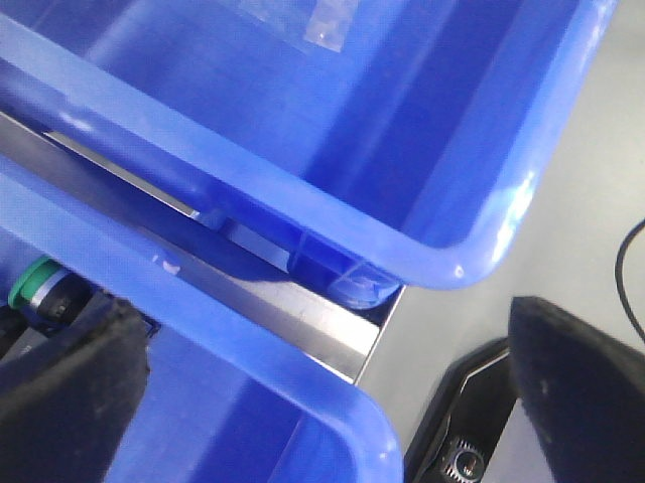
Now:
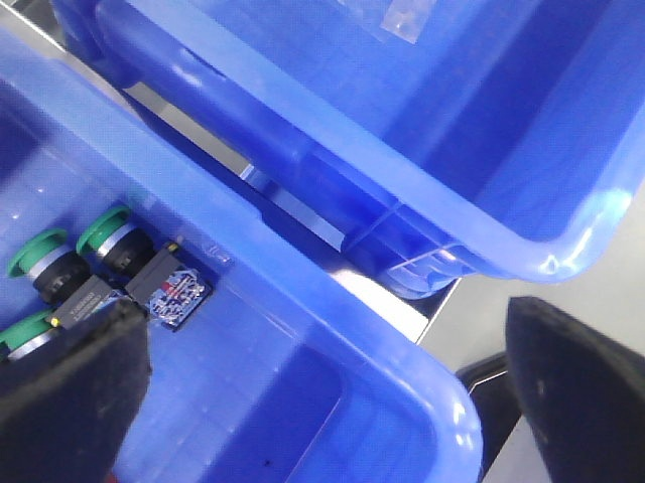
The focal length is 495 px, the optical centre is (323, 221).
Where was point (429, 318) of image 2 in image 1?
[380, 330]
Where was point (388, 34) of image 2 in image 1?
[312, 46]
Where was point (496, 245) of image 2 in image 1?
[401, 257]
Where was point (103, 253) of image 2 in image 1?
[36, 303]
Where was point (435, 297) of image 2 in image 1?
[386, 304]
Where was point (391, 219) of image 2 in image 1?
[311, 241]
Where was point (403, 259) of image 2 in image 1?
[338, 274]
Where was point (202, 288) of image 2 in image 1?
hidden
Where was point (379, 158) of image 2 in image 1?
[275, 184]
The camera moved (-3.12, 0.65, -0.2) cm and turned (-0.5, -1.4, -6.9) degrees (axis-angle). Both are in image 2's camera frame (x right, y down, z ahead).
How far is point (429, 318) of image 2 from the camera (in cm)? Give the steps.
Match in image 1: (380, 330)
Lens distortion: small
Without the rotation = (380, 330) rotated by (0.5, 1.4, 6.9) degrees = (379, 333)
Shift in x = 379 - 429 = -50 px
Pixels from centre = 379 - 323 = 56 px
Depth = (focal length × move right - pixels from centre × move ahead) / shift = (495 × (-3.12) - 56 × (-0.2)) / (-50) = (-1544.4 - (-11.2)) / (-50) = -1533.2 / (-50) = 30.7 cm
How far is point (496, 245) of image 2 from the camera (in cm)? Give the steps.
Match in image 1: (401, 257)
Lens distortion: small
Without the rotation = (401, 257) rotated by (0.5, 1.4, 6.9) degrees = (409, 263)
Shift in x = 409 - 496 = -87 px
Pixels from centre = 409 - 323 = 86 px
Depth = (focal length × move right - pixels from centre × move ahead) / shift = (495 × (-3.12) - 86 × (-0.2)) / (-87) = (-1544.4 - (-17.2)) / (-87) = -1527.2 / (-87) = 17.6 cm
